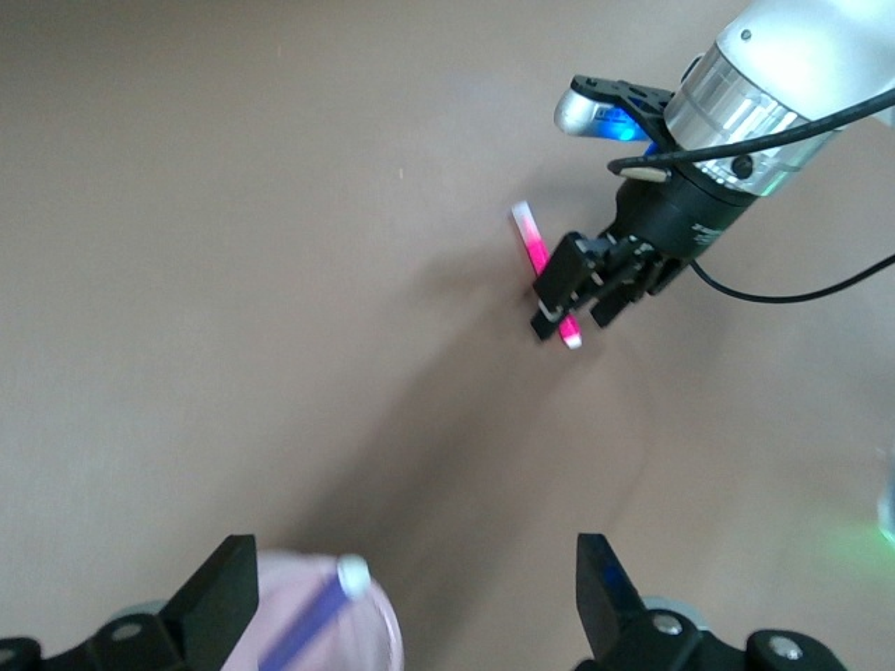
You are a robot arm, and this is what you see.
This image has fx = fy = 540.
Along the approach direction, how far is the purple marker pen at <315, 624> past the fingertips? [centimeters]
8.7
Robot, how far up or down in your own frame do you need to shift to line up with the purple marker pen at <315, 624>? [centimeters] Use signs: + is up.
-8.1
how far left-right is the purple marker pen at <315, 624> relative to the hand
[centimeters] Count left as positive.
+5.5
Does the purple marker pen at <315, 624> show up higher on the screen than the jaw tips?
no
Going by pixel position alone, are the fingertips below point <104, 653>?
no
